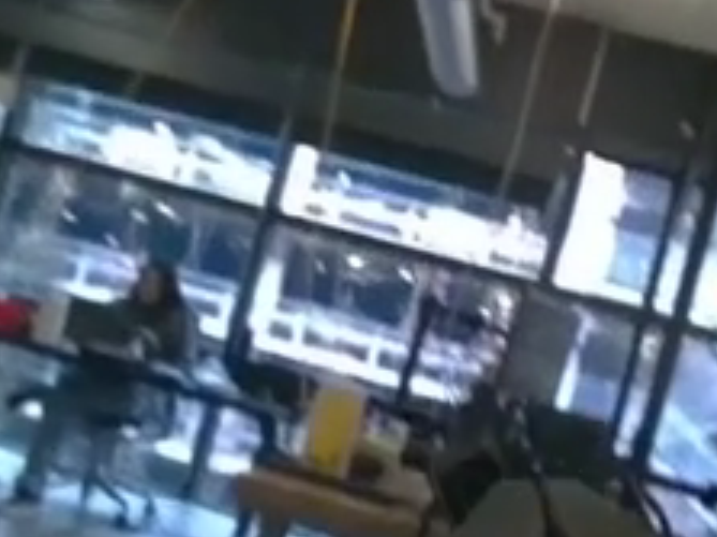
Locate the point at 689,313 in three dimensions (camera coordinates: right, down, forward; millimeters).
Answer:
(1522, 207, 4658)

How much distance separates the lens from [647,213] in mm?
4736

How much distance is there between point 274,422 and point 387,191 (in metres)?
1.166

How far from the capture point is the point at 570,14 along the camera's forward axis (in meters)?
4.912

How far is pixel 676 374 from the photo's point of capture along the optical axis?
4625 millimetres

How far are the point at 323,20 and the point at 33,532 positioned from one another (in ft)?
8.537

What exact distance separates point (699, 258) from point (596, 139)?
0.729 metres

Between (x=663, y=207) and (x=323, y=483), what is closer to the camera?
(x=323, y=483)

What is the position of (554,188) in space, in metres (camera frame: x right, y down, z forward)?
(0.915, -0.368, 4.803)

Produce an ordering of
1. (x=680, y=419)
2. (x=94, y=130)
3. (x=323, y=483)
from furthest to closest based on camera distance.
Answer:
(x=94, y=130)
(x=680, y=419)
(x=323, y=483)

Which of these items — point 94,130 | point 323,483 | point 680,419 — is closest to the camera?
point 323,483

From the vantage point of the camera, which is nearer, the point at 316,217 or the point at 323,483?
the point at 323,483

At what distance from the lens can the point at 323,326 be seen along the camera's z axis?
476.3 cm

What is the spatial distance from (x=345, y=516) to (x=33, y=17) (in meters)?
3.826

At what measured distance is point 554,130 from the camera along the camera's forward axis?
15.890 ft

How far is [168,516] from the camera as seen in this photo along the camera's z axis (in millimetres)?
4680

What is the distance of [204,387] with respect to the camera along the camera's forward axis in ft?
15.327

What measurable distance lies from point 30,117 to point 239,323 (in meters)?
1.394

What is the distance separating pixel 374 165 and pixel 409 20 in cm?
71.8

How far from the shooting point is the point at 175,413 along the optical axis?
15.534 feet

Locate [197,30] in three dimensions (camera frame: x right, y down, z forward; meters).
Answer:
(-0.736, -1.103, 5.049)

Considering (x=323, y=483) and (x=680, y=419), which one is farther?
(x=680, y=419)

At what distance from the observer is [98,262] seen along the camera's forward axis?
4.942m
